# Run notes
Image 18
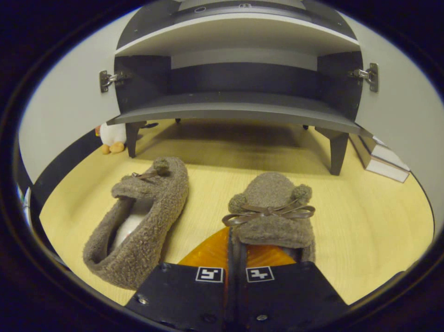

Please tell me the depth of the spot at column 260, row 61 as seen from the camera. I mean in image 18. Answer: Around 32.5 cm.
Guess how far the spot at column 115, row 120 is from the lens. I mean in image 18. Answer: Around 23.9 cm.
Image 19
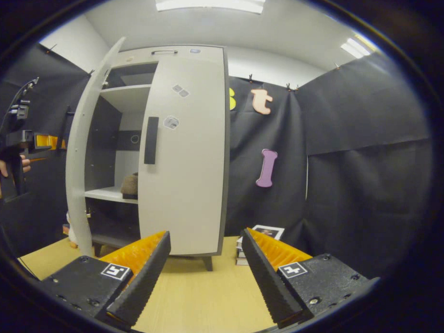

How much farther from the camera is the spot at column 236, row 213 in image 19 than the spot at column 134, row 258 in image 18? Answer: 97.7 cm.
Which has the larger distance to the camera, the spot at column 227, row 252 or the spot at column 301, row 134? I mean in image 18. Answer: The spot at column 301, row 134.
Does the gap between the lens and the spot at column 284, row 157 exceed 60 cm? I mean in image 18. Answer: No.
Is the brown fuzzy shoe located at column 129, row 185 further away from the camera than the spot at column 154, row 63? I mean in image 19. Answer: No.
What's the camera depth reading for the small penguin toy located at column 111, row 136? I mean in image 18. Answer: Around 35.2 cm.
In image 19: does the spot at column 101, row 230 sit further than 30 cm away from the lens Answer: Yes.
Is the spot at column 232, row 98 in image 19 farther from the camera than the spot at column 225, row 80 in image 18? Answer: Yes.
